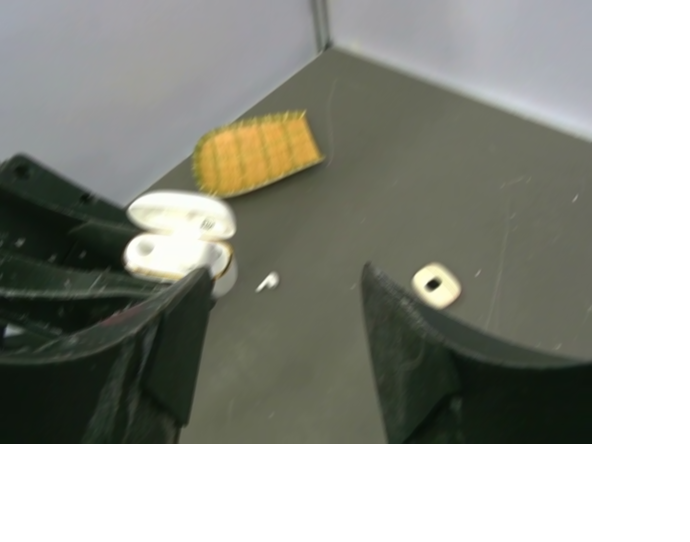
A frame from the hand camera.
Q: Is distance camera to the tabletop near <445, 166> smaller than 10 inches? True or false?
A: false
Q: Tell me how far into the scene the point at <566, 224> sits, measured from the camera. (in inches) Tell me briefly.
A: The camera is 18.9 inches from the point at <566, 224>.
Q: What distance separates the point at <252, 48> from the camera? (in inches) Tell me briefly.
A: Depth: 28.5 inches.
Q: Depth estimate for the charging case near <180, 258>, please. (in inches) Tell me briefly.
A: Roughly 6.6 inches from the viewpoint.
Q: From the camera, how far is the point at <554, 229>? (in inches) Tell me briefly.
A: The camera is 18.9 inches from the point at <554, 229>.
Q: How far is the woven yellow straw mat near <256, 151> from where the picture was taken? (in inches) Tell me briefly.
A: 25.4 inches.
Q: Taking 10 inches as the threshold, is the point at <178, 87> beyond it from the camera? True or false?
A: true
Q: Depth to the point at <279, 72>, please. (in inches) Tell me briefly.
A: About 31.8 inches.
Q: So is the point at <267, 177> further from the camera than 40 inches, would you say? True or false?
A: false
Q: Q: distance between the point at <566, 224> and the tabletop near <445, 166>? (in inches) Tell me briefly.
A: 7.1 inches
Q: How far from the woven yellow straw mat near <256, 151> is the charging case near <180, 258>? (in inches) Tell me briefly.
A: approx 19.7 inches
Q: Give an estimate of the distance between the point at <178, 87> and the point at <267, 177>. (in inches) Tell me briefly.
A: About 9.8 inches, straight-line.
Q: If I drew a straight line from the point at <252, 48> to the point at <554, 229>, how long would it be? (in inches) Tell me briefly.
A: The distance is about 24.2 inches.
